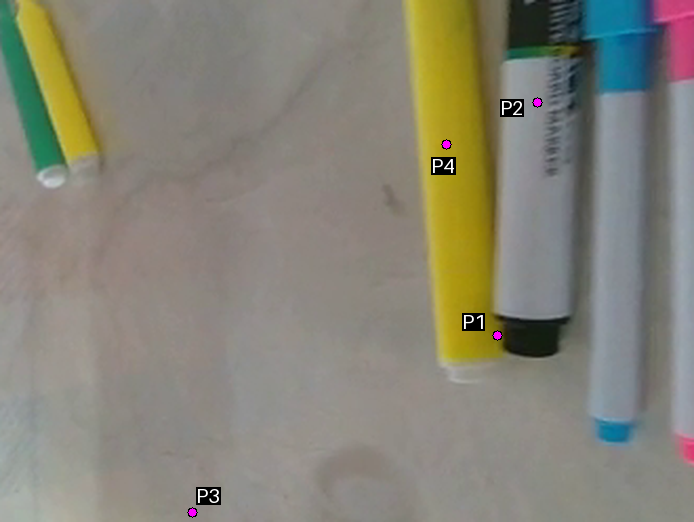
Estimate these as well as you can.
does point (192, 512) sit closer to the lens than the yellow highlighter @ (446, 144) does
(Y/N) N
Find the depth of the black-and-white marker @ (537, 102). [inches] 7.0 inches
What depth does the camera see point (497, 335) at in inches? 7.9 inches
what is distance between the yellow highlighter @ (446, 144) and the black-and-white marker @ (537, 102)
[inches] 1.1 inches
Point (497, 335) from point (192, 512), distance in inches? 8.1 inches
